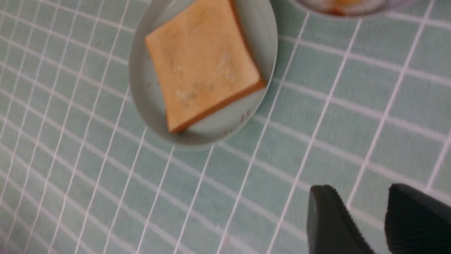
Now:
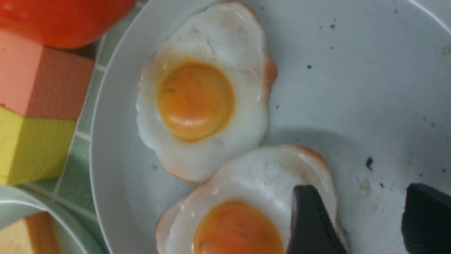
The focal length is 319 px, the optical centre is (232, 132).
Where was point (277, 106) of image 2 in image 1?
out of view
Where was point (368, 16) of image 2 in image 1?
out of view
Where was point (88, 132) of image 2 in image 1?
out of view
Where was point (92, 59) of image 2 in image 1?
out of view
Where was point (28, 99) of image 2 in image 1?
out of view
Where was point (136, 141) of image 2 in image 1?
out of view
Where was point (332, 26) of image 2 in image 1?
out of view
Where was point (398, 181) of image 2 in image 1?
out of view
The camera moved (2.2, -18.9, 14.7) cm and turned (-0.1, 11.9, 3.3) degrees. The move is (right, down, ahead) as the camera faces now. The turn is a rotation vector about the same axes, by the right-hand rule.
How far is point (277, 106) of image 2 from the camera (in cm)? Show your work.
Same point in image 1: out of view, so can't triangulate
Depth by eye ≈ 15.6 cm
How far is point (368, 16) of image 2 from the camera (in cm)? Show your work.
Same point in image 1: out of view, so can't triangulate
Depth by eye ≈ 14.6 cm
